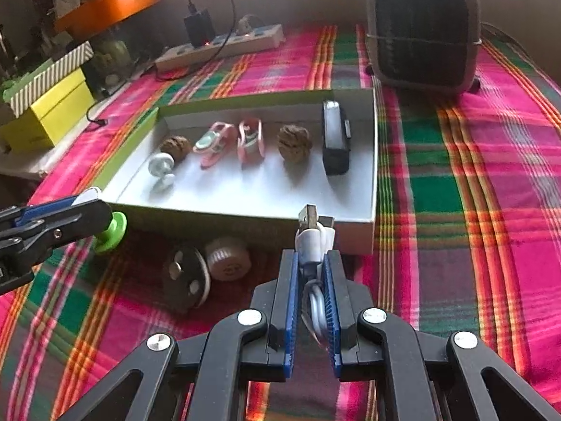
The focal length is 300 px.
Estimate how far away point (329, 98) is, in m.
0.263
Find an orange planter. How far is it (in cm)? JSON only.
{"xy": [113, 6], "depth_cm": 43.0}
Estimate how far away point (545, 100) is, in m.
0.267
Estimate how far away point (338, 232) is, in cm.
16.4
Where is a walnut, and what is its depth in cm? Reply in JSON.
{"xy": [294, 141], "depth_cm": 23.1}
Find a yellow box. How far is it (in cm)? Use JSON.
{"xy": [65, 104], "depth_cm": 41.4}
